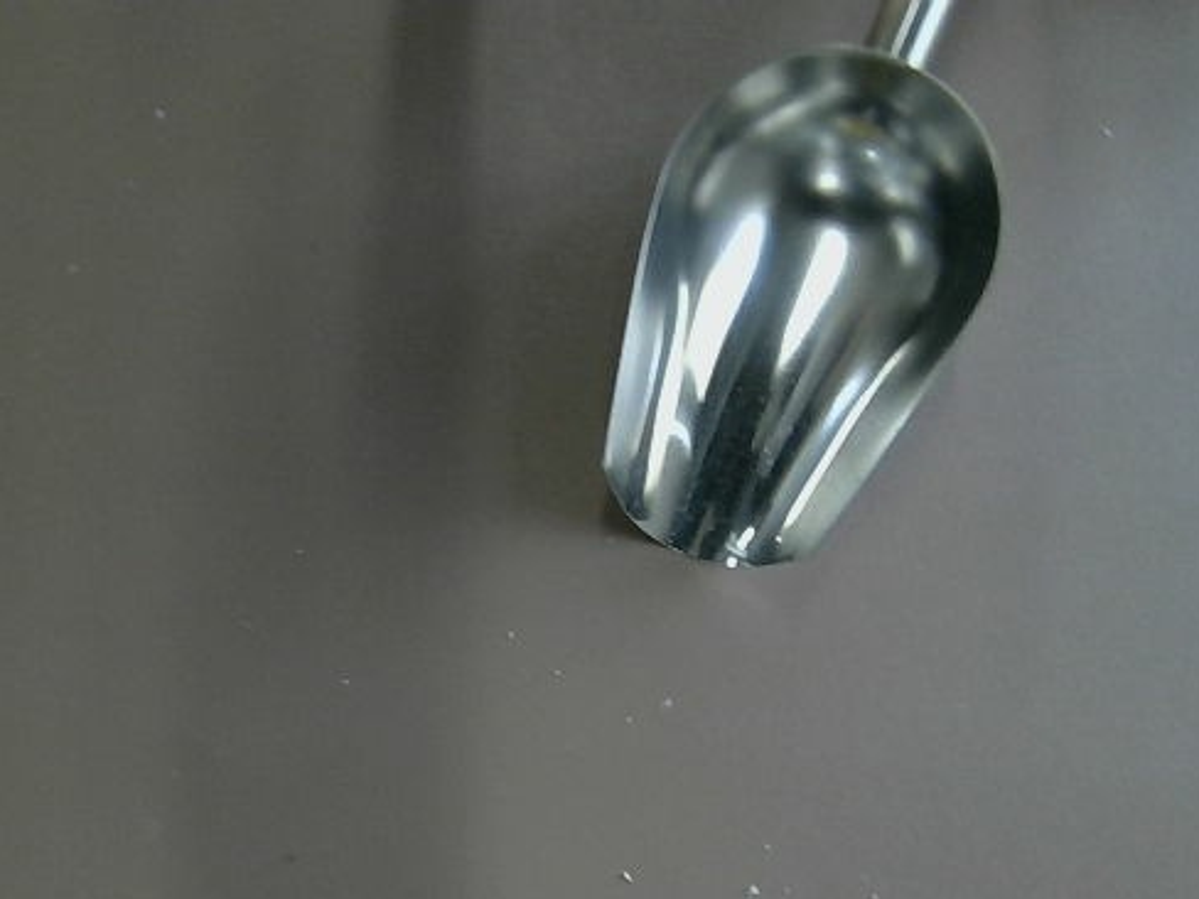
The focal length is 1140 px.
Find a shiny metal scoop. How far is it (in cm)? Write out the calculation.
Pixel: (821, 239)
Edges: (752, 563), (860, 49)
Span in pixels = √((860 − 752)² + (563 − 49)²) = 525 px
Real span ≈ 14.6 cm
Depth = focal length × real span / span in pixels = 1140 × 14.6 / 525 = 31.7 cm
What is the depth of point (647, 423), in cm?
33.5
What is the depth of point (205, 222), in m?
0.363
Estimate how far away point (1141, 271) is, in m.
0.356
